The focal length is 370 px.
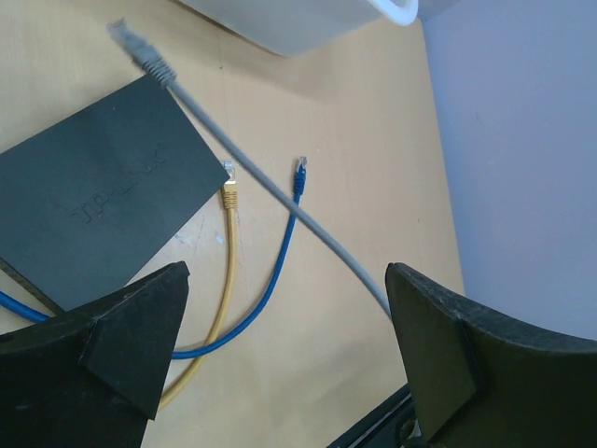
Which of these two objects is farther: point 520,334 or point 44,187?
point 44,187

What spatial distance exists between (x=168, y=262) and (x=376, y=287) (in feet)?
0.95

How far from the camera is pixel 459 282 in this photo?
757 mm

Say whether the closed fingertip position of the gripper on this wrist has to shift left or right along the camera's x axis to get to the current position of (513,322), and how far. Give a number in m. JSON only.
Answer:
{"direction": "right", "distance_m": 0.056}

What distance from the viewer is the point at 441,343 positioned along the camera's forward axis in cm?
9.3

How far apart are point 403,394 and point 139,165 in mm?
464

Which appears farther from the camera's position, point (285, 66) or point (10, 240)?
point (285, 66)

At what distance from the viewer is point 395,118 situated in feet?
2.06

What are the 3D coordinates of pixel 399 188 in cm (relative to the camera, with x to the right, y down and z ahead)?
(16.2, -6.8, 60.0)

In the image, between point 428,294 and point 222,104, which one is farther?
point 222,104

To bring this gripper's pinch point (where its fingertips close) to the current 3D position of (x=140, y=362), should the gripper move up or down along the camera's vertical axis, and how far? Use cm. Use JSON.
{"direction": "down", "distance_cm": 2.3}

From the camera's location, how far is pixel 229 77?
0.35m

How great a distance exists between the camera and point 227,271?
32.1cm

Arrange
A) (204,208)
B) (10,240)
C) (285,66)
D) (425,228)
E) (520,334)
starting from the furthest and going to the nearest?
1. (425,228)
2. (285,66)
3. (204,208)
4. (10,240)
5. (520,334)

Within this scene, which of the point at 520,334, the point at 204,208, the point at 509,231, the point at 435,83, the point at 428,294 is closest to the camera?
the point at 520,334

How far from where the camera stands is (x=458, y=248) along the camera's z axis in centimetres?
80.8

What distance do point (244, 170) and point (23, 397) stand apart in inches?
11.83

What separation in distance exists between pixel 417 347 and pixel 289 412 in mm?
282

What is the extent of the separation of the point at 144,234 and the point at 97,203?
3.5 cm

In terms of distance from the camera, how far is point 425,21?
82.4 cm

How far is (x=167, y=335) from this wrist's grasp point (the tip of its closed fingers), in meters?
0.05

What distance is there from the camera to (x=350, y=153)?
0.50 metres

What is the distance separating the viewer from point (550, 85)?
0.68 m

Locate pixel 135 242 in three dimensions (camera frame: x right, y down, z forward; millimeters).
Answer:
(-109, 8, 239)

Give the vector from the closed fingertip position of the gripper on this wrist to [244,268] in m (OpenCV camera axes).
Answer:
(-0.046, 0.020, 0.187)

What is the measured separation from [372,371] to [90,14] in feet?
1.53

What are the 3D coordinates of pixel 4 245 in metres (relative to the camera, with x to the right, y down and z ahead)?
(-0.154, 0.009, 0.187)
